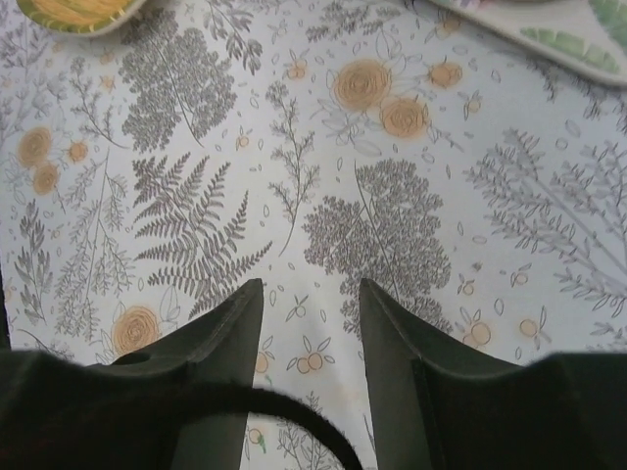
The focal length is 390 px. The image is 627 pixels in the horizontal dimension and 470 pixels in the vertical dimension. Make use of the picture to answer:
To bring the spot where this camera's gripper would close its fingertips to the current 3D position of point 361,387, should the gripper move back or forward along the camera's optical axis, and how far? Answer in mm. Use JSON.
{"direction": "forward", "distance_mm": 72}

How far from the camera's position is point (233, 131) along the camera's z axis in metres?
0.289

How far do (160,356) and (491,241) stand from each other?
0.646 feet

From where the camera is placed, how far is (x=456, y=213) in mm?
229

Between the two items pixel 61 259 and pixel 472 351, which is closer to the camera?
pixel 472 351

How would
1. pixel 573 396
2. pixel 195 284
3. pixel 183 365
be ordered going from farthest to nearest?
pixel 195 284
pixel 183 365
pixel 573 396

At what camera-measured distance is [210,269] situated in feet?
0.879

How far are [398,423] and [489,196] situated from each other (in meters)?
0.183

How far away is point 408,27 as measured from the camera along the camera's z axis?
0.267 m

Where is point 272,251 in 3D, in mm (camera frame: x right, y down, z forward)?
(-27, 8, 257)

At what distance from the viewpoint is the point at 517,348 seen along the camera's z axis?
0.203 meters

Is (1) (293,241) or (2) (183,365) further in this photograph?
(1) (293,241)

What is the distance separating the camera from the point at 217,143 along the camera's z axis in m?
0.291

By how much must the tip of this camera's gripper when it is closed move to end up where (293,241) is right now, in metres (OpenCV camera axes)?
(-0.012, -0.018, 0.106)

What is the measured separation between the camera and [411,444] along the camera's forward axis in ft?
0.224

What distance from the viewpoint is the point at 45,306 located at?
0.995ft

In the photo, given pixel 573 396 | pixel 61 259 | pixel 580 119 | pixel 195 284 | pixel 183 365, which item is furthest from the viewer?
pixel 61 259

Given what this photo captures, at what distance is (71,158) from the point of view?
333mm

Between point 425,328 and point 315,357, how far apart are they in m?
0.149

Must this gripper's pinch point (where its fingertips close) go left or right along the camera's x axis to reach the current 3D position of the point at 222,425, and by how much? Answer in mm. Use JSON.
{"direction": "left", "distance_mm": 18}

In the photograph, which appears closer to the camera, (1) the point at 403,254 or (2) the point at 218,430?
(2) the point at 218,430

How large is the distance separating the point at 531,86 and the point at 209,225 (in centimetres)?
22.9

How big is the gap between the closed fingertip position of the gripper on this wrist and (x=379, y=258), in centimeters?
9.6

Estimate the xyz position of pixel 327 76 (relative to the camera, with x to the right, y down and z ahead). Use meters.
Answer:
(0.010, -0.117, 0.276)

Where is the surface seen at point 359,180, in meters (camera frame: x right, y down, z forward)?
(0.029, -0.038, 0.251)

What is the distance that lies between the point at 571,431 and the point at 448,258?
0.662 ft

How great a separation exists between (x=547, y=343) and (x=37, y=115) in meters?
0.450
